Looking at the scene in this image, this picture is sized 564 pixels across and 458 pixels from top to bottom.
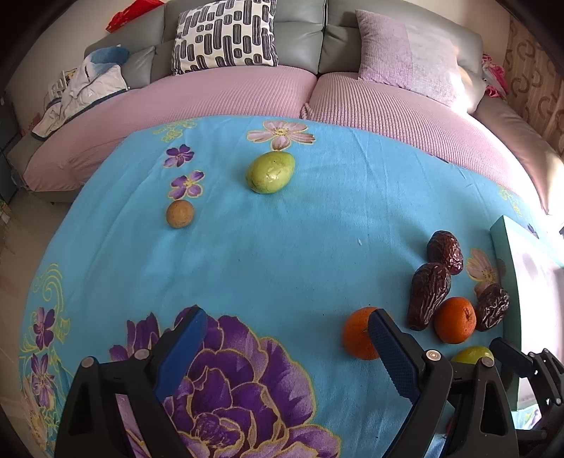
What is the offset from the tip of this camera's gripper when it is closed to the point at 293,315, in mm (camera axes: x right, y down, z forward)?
(5, 11, 14)

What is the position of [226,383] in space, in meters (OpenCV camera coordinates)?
(-0.038, 0.086, 0.115)

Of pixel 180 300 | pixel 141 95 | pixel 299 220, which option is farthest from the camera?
pixel 141 95

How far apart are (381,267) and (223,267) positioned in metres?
0.127

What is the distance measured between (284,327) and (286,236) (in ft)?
0.243

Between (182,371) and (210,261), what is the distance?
0.319 ft

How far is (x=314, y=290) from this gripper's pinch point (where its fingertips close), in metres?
0.032

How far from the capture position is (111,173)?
8.58 inches

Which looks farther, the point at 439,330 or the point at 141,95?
the point at 141,95

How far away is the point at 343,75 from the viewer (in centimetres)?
53.3

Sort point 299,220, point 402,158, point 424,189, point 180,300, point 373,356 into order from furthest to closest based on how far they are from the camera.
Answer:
point 402,158
point 424,189
point 299,220
point 180,300
point 373,356

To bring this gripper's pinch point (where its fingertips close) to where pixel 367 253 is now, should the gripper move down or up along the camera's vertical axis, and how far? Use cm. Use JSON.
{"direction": "up", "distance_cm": 3.1}

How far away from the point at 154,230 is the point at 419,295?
0.756 feet

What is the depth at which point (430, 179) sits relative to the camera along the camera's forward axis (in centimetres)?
22.9

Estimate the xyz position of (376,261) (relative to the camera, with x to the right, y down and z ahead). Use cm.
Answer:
(7.5, 1.1, 16.9)

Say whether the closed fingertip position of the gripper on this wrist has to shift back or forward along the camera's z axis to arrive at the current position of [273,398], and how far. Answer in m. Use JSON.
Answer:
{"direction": "back", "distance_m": 0.018}

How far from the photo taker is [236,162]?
22.5 centimetres

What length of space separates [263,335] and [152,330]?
0.272 ft

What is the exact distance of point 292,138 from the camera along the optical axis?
0.830ft

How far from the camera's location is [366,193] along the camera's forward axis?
8.16 inches

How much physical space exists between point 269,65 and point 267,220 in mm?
660

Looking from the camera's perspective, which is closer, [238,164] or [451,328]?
[451,328]

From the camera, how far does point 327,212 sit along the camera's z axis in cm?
19.3

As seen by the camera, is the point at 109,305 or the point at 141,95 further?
the point at 141,95

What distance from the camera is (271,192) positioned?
0.657 ft

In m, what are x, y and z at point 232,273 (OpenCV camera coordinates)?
(-0.041, 0.019, 0.159)

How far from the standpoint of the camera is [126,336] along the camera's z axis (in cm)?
12.3
